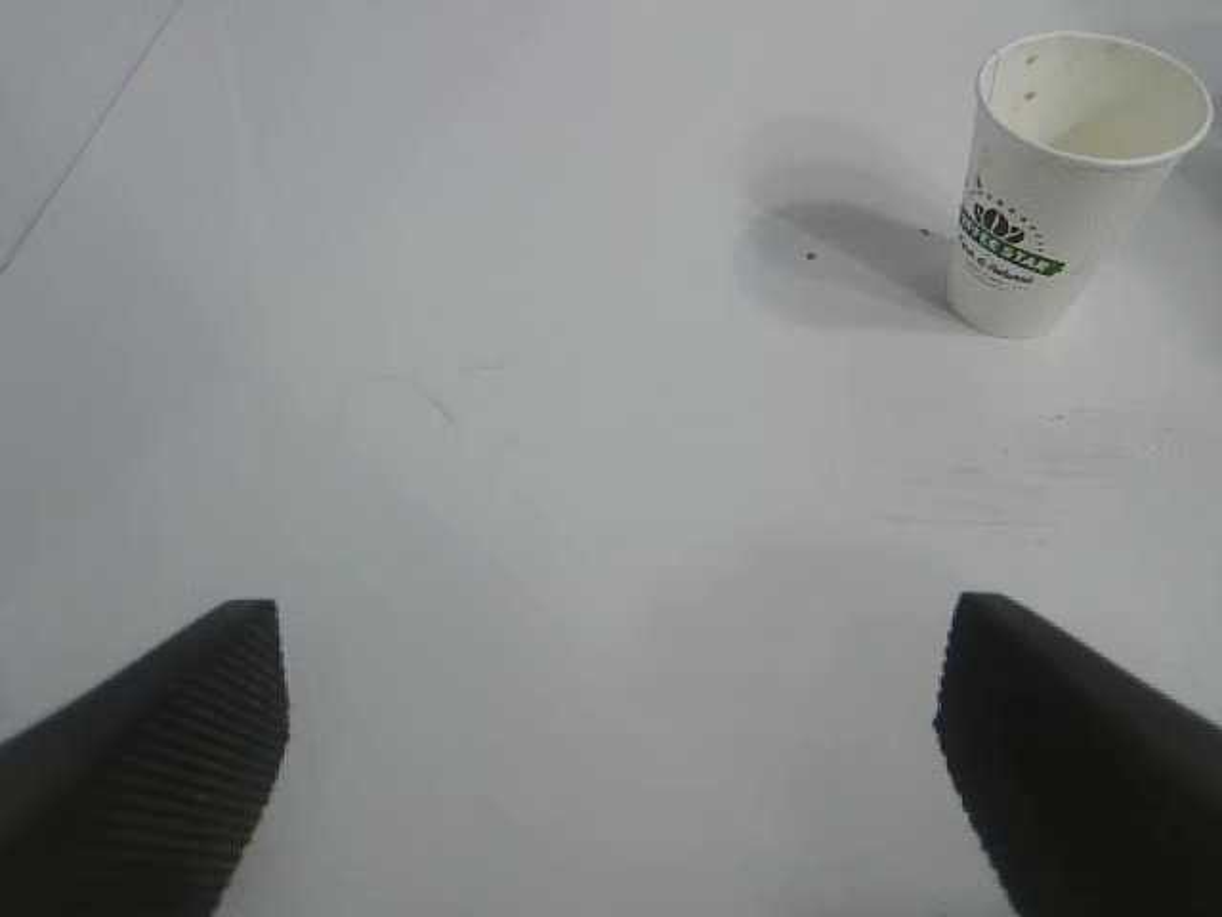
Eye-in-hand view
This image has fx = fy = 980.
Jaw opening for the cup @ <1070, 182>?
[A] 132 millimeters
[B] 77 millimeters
B
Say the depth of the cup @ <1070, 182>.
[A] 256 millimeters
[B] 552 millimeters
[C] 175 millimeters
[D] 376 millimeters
D
